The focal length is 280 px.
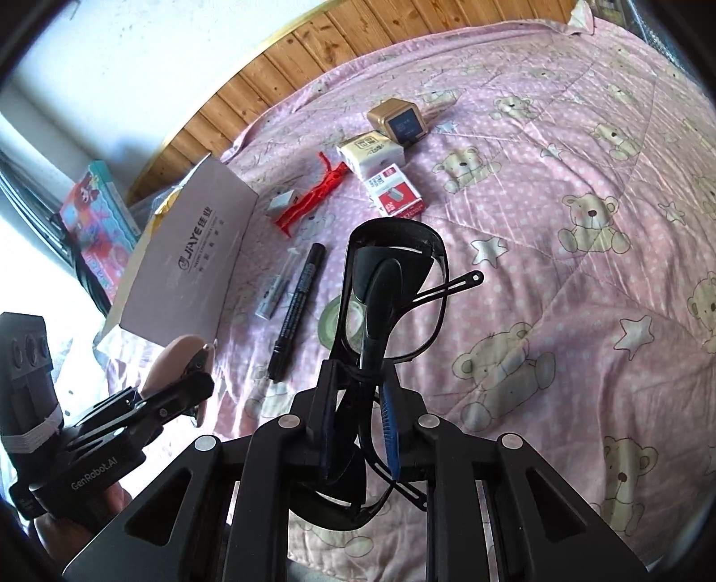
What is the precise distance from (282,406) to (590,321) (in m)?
0.229

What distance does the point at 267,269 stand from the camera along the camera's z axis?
1.016ft

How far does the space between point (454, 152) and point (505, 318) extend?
0.181 meters

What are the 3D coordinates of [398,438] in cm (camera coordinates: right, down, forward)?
(1.3, 4.2, 7.3)

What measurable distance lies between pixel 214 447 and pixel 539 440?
14.7 cm

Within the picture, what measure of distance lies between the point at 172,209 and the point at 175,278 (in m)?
0.095

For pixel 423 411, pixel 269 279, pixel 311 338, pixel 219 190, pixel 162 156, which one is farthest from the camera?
pixel 162 156

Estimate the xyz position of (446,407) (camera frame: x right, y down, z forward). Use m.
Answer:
(0.054, 0.064, 0.145)

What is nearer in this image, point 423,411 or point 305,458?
point 305,458

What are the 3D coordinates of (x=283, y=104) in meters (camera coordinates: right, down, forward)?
(-0.184, -0.504, 0.577)

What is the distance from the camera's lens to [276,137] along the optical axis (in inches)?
21.81

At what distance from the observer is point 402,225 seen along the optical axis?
12.6 centimetres

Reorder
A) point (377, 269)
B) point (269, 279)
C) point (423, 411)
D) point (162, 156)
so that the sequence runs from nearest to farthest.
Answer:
point (423, 411) → point (377, 269) → point (269, 279) → point (162, 156)

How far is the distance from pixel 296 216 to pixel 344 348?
225mm

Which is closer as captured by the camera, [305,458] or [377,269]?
[305,458]

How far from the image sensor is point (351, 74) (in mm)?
498

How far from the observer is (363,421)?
108mm

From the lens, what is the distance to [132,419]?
95mm

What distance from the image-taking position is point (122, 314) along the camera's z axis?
0.206 m

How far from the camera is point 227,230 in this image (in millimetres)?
371

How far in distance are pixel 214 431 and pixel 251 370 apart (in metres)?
0.076

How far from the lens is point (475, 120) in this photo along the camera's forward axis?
0.245 m
